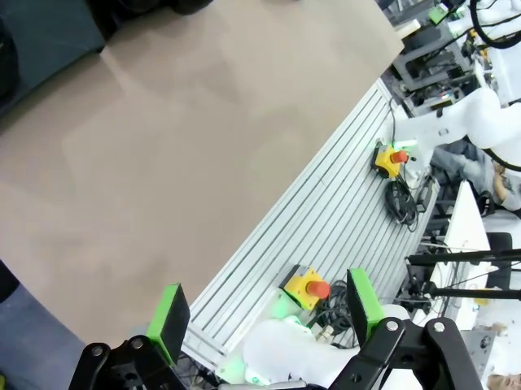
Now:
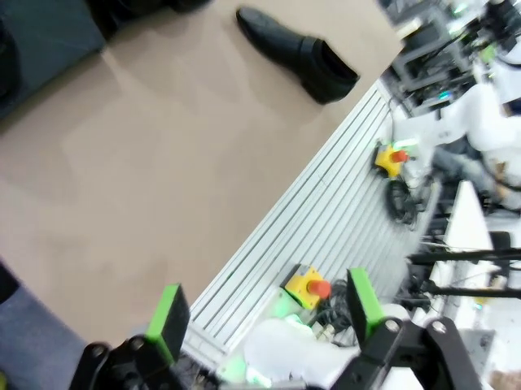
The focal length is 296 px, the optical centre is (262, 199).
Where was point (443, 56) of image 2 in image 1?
[445, 55]
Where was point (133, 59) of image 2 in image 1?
[133, 59]
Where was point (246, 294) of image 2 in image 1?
[245, 294]
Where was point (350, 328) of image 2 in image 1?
[350, 329]
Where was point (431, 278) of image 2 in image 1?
[431, 279]
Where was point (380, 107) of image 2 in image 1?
[381, 107]
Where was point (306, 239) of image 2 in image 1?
[306, 239]
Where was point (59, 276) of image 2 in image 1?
[58, 277]
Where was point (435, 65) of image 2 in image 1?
[437, 64]
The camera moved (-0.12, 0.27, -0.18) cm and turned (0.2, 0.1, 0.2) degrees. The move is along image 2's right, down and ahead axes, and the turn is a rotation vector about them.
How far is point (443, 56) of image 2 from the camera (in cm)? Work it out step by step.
Same point in image 1: (445, 55)
Lens distortion: too large to triangulate
Depth by eye ≈ 215.9 cm
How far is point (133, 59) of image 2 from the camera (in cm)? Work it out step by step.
Same point in image 1: (133, 59)
Lens distortion: too large to triangulate
Depth by eye ≈ 39.7 cm
